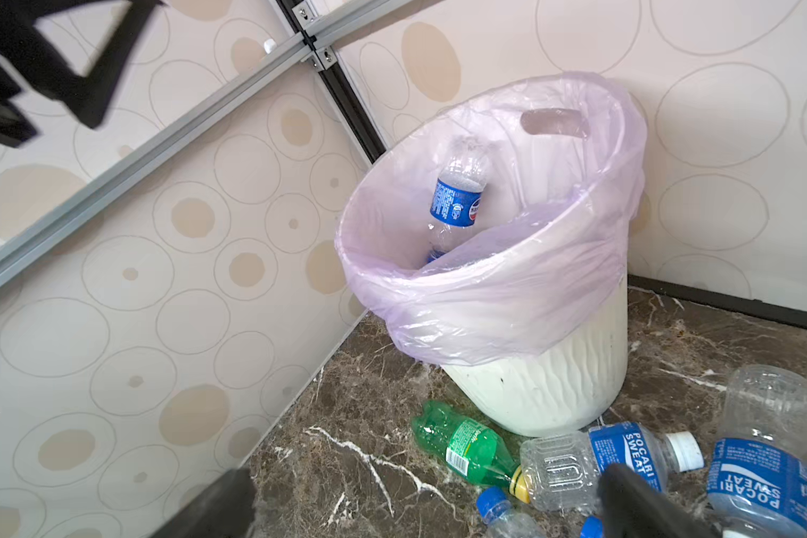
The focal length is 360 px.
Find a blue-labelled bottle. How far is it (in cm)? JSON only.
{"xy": [464, 175], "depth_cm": 45.9}
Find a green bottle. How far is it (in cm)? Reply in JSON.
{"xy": [450, 435], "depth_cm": 42.3}
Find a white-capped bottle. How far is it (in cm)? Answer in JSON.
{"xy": [563, 462], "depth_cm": 35.3}
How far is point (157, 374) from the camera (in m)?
0.565
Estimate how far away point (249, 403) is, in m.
0.673
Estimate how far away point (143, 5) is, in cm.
18.9
